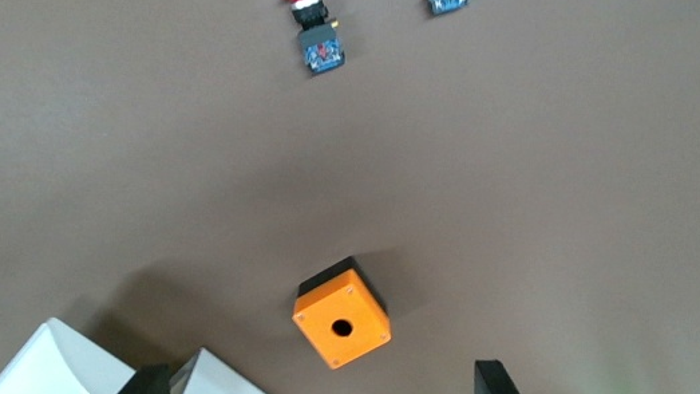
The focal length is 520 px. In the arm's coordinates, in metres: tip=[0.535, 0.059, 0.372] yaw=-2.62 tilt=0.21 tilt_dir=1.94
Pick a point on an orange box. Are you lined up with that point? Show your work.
Orange box: pixel (340, 314)
Going straight down, the gripper lands at: (353, 124)
Offset right in the picture ≈ -0.013 m
Offset up in the picture ≈ -0.179 m
Picture right, in the arm's axes = (cos(yaw), sin(yaw)) = (cos(-2.62), sin(-2.62)) = (-0.867, -0.498)
Picture up, in the arm's axes = (-sin(yaw), cos(yaw)) = (0.498, -0.867)
Move = offset right * picture right + offset up * picture up = -0.013 * (-0.867, -0.498) + (-0.179) * (0.498, -0.867) = (-0.078, 0.162) m
Goal = tip + move = (0.535, 0.059) + (-0.078, 0.162) = (0.457, 0.221) m
Distance to move = sqrt((-0.078)^2 + 0.162^2) = 0.180 m
Lined up (within 0.02 m)? 0.180 >= 0.02, so no
